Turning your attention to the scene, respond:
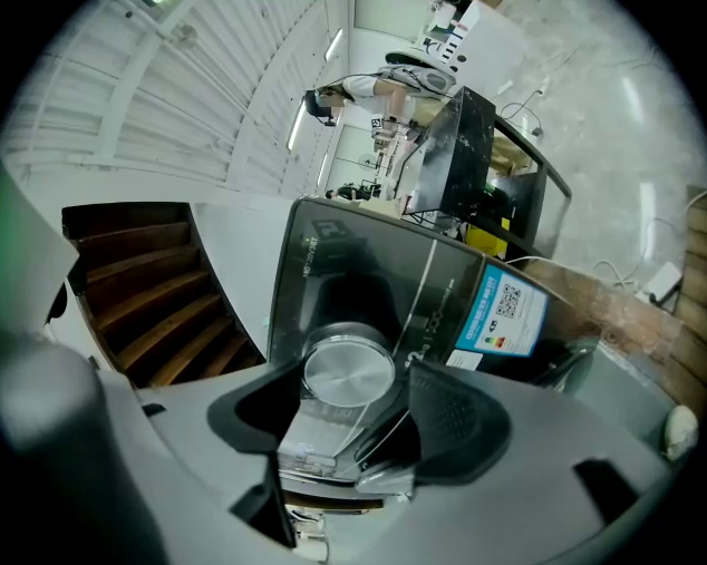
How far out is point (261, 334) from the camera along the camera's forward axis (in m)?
1.738

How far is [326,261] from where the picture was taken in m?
0.103

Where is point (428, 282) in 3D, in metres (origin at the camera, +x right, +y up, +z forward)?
(0.049, 0.000, 0.104)

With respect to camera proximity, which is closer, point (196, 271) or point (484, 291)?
point (484, 291)

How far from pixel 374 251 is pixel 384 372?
7.6 cm

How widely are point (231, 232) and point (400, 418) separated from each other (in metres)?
1.916

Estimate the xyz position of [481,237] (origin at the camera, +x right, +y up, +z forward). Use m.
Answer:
(0.625, 0.215, 0.696)

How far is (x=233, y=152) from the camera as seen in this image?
1654 mm

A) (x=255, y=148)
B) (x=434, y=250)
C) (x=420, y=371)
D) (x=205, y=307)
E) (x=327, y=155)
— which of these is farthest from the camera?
(x=327, y=155)

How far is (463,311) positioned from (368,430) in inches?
5.84

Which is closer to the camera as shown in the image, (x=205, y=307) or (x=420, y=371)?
(x=420, y=371)

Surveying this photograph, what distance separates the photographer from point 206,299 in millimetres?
1354

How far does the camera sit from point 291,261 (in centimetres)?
10.3

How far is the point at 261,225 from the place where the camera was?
147.2 cm

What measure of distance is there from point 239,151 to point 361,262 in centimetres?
285.0

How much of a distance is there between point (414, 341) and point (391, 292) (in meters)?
0.041

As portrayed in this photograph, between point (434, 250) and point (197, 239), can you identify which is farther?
point (197, 239)

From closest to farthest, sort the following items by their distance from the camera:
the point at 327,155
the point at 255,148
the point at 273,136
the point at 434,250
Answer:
the point at 434,250
the point at 255,148
the point at 273,136
the point at 327,155

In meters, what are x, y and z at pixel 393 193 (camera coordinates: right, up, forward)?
(0.287, 0.645, 1.117)

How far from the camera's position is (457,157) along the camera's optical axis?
403 millimetres

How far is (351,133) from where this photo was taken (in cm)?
415.5

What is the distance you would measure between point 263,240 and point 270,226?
0.479 feet

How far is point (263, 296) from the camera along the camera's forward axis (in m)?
1.624
